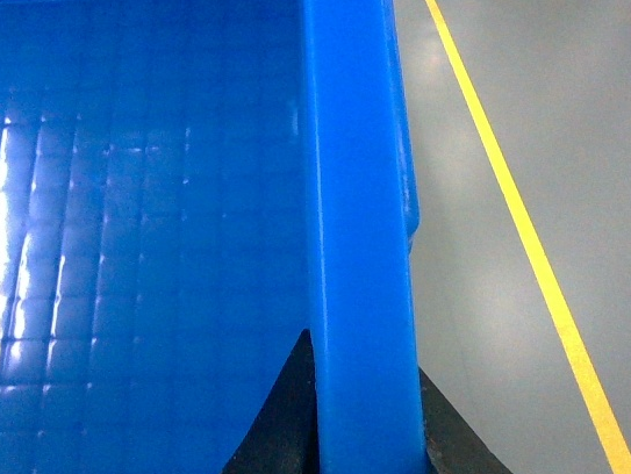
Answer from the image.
- How far is the surface at (253, 280) away from the surface at (20, 417)? Report lengths in centimetres. Roughly is fine. Use a full sentence.
- A straight line from the surface at (253, 280) to the surface at (20, 417) would be 13 centimeters long.
- Tell me the distance from the viewpoint to the surface at (20, 417). Report lengths in centimetres. Roughly is fine. Use a full sentence.
- The surface at (20, 417) appears at a camera distance of 22 centimeters.
- Work out how far the surface at (253, 280) is from the camera's viewpoint. Report lengths in centimetres. Roughly is fine. Use a full sentence.
- The camera depth at the surface at (253, 280) is 24 centimeters.
- in the picture how much farther away the surface at (44, 8) is than the surface at (112, 260)
Report lengths in centimetres. Roughly is fine. Use a full sentence.
- Taking the surface at (112, 260) as the reference, the surface at (44, 8) is farther away by 4 centimeters.
- From where this photo was taken, how far away is the surface at (264, 156)? Report lengths in centimetres. Roughly is fine. Use a full sentence.
- The image puts the surface at (264, 156) at a depth of 25 centimeters.
